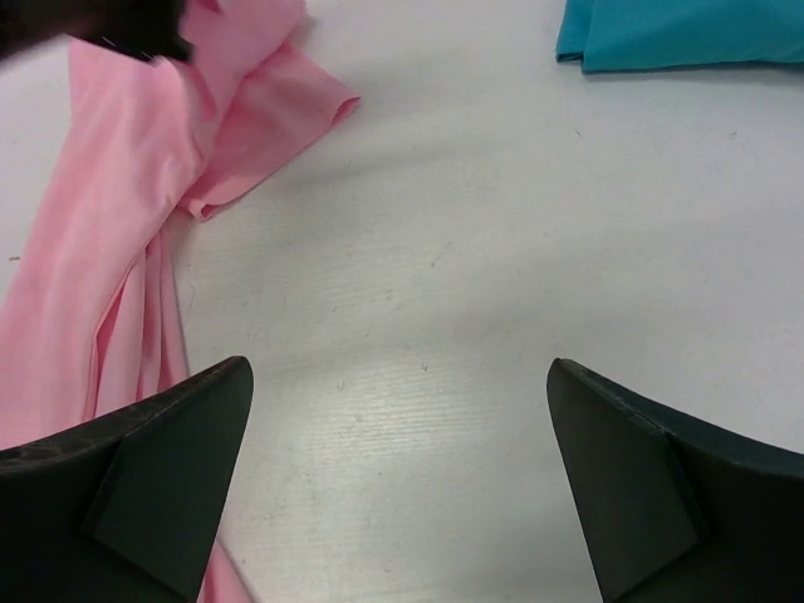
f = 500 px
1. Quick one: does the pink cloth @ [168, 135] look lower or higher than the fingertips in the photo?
higher
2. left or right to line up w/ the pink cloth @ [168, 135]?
left
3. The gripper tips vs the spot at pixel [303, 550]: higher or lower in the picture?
higher
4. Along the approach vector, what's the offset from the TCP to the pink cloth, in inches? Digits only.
10.6
